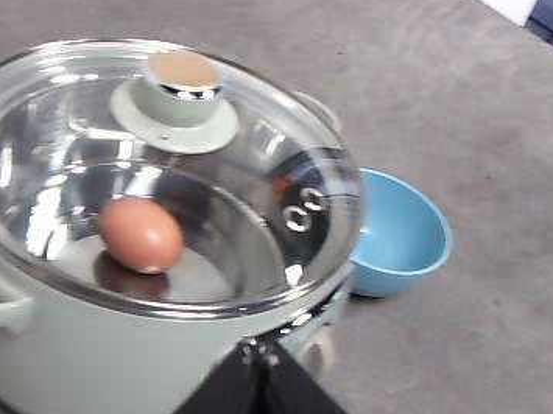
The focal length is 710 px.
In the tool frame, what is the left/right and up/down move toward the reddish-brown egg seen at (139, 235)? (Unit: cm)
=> Left by 7.3 cm / down by 8.8 cm.
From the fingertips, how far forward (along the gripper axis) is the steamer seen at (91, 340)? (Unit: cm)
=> 17.4 cm.
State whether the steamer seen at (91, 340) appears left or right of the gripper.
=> Left.
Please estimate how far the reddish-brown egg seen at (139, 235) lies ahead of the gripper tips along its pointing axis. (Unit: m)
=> 0.282 m.
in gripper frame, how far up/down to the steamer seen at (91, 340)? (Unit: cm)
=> Down by 9.7 cm.
